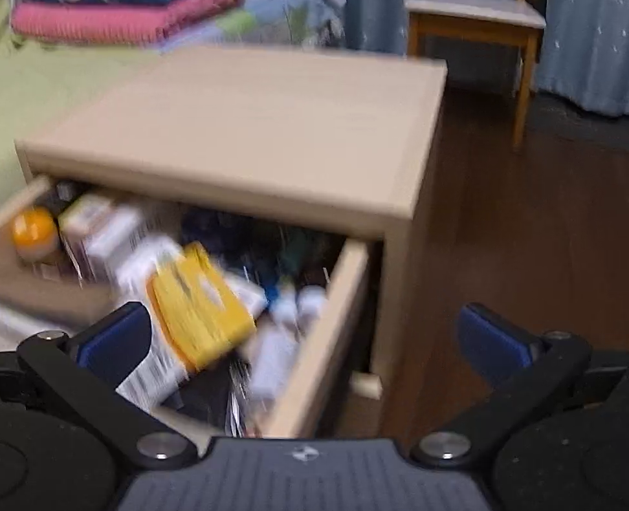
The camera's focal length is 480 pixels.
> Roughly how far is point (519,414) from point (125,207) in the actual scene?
Roughly 0.375 m in a straight line.
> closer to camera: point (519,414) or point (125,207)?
Point (519,414) is closer to the camera.
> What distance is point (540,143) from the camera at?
I'd say 1.410 m.
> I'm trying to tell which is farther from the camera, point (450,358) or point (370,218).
Probably point (450,358).
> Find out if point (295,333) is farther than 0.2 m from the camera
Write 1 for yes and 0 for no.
1
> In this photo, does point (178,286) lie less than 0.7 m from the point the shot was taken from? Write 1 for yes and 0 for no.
1
